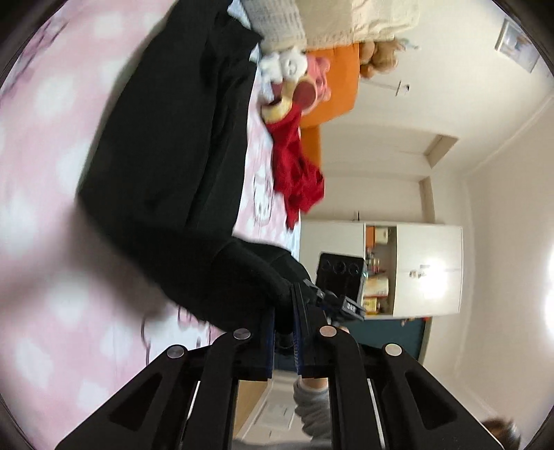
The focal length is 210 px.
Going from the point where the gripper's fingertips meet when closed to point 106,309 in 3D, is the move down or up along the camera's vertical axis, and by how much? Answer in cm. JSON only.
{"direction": "down", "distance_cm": 2.9}

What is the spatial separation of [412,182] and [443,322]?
1801 mm

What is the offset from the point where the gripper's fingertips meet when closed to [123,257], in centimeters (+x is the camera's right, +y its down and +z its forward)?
(-14.8, -1.9, 3.5)

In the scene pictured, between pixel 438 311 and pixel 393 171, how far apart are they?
1709 millimetres

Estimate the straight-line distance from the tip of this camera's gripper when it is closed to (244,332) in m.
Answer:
0.054

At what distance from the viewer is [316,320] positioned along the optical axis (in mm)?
86

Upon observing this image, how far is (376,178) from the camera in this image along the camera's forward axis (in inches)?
95.99

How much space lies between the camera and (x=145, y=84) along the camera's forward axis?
14.0cm

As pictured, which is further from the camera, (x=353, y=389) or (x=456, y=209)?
(x=456, y=209)

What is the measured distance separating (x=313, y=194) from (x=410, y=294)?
174.9 cm

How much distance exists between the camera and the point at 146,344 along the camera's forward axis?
187mm

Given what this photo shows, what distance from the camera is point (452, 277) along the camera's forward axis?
5.711ft

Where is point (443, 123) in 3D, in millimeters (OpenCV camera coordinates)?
(1385, -993, 1187)

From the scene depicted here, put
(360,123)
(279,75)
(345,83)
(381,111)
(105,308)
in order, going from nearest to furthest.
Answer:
(105,308) → (279,75) → (345,83) → (381,111) → (360,123)

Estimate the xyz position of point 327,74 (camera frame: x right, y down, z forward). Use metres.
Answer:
(0.226, -0.764, 0.743)

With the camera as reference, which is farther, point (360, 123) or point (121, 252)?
point (360, 123)

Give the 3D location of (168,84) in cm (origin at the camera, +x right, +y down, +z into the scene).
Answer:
(-12.4, -17.5, 16.8)

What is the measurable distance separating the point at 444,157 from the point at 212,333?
262.5 cm

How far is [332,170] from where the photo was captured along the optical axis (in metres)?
2.544

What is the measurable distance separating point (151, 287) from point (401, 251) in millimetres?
2190

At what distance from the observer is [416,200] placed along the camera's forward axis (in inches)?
89.66

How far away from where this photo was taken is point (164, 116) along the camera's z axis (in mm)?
178

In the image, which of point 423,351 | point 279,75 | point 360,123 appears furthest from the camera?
point 423,351

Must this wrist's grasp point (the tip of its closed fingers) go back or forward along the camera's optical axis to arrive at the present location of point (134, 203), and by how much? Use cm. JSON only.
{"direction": "forward", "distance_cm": 3.3}

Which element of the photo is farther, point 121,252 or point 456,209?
point 456,209

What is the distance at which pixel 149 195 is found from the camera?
0.181 meters

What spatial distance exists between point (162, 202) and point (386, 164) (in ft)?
8.612
